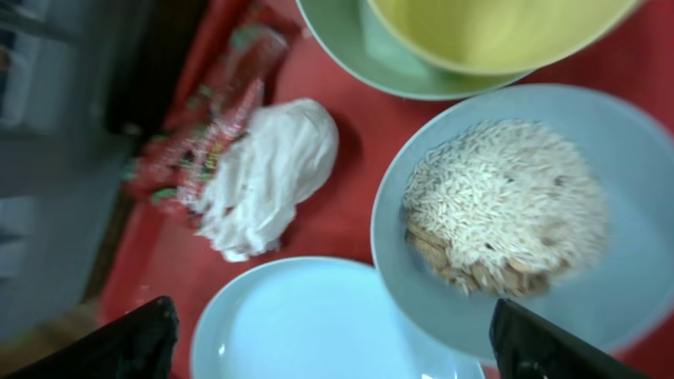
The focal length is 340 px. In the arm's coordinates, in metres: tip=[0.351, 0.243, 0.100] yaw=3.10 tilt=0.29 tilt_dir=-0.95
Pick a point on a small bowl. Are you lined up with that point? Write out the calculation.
Small bowl: pixel (621, 284)
Where the gripper would land: (368, 212)
Gap right in the picture: about 0.115 m
Gap up in the picture: about -0.016 m
Picture right, in the arm's axes = (cos(yaw), sin(yaw)) = (cos(3.10), sin(3.10)) = (-0.999, 0.042)
Picture up, in the arm's axes = (-sin(yaw), cos(yaw)) = (-0.042, -0.999)
Move = gap right * picture right + gap up * picture up = 0.115 * (-0.999, 0.042) + (-0.016) * (-0.042, -0.999) = (-0.114, 0.021) m
New position = tip + move = (0.351, 0.243) + (-0.114, 0.021) = (0.237, 0.264) m
Length of the move = sqrt((-0.114)^2 + 0.021^2) = 0.116 m
Lined up (within 0.02 m)? 0.116 >= 0.02, so no
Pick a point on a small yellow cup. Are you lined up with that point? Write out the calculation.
Small yellow cup: pixel (495, 33)
Where the gripper would land: (368, 212)
Gap right in the picture: about 0.058 m
Gap up in the picture: about 0.093 m
Picture right, in the arm's axes = (cos(yaw), sin(yaw)) = (cos(3.10), sin(3.10)) = (-0.999, 0.042)
Picture up, in the arm's axes = (-sin(yaw), cos(yaw)) = (-0.042, -0.999)
Move = gap right * picture right + gap up * picture up = 0.058 * (-0.999, 0.042) + 0.093 * (-0.042, -0.999) = (-0.062, -0.090) m
New position = tip + move = (0.351, 0.243) + (-0.062, -0.090) = (0.289, 0.153) m
Length of the move = sqrt((-0.062)^2 + (-0.090)^2) = 0.109 m
Lined up (within 0.02 m)? 0.109 >= 0.02, so no
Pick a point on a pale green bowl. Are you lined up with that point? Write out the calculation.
Pale green bowl: pixel (348, 57)
Where the gripper would land: (368, 212)
Gap right in the picture: about -0.007 m
Gap up in the picture: about 0.080 m
Picture right, in the arm's axes = (cos(yaw), sin(yaw)) = (cos(3.10), sin(3.10)) = (-0.999, 0.042)
Picture up, in the arm's axes = (-sin(yaw), cos(yaw)) = (-0.042, -0.999)
Move = gap right * picture right + gap up * picture up = -0.007 * (-0.999, 0.042) + 0.080 * (-0.042, -0.999) = (0.004, -0.080) m
New position = tip + move = (0.351, 0.243) + (0.004, -0.080) = (0.355, 0.163) m
Length of the move = sqrt(0.004^2 + (-0.080)^2) = 0.080 m
Lined up (within 0.02 m)? 0.080 >= 0.02, so no
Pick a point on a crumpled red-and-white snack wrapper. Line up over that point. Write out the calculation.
Crumpled red-and-white snack wrapper: pixel (201, 138)
Where the gripper would land: (368, 212)
Gap right in the picture: about -0.096 m
Gap up in the picture: about 0.042 m
Picture right, in the arm's axes = (cos(yaw), sin(yaw)) = (cos(3.10), sin(3.10)) = (-0.999, 0.042)
Picture up, in the arm's axes = (-sin(yaw), cos(yaw)) = (-0.042, -0.999)
Move = gap right * picture right + gap up * picture up = -0.096 * (-0.999, 0.042) + 0.042 * (-0.042, -0.999) = (0.094, -0.046) m
New position = tip + move = (0.351, 0.243) + (0.094, -0.046) = (0.445, 0.197) m
Length of the move = sqrt(0.094^2 + (-0.046)^2) = 0.105 m
Lined up to begin with (within 0.02 m)? 0.105 >= 0.02, so no
